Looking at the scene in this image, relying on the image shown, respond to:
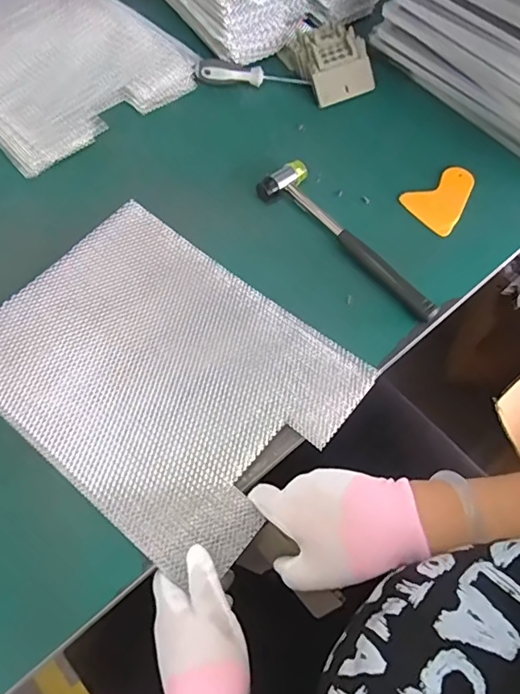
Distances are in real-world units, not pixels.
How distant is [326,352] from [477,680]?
0.935ft

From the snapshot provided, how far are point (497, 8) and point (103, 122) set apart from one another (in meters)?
0.460

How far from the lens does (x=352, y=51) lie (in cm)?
65.0

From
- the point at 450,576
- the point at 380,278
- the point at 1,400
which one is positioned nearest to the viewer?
the point at 450,576

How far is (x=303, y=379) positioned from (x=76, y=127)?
16.32 inches

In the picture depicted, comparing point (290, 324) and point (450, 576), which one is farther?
point (290, 324)

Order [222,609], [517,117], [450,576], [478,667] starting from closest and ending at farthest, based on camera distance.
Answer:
1. [478,667]
2. [450,576]
3. [222,609]
4. [517,117]

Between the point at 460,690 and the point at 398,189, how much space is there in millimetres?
499

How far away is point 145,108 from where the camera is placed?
639mm

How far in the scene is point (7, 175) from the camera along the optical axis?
1.915ft

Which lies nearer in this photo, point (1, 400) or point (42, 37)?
point (1, 400)

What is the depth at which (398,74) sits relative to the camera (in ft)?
2.209

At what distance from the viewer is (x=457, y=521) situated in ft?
1.195

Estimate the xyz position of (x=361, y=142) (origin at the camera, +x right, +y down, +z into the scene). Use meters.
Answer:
(0.126, -0.254, 0.622)

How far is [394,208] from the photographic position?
0.586 meters

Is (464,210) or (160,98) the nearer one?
(464,210)

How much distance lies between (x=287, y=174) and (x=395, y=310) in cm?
20.0

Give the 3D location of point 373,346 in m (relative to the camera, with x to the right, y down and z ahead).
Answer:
(0.122, 0.000, 0.543)

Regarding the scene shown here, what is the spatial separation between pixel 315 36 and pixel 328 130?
0.136 m

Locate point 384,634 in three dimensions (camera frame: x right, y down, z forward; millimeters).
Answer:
(73, 168, 293)

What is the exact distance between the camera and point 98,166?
619 mm

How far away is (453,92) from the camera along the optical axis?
63.6cm

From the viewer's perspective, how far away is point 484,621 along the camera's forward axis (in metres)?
0.263
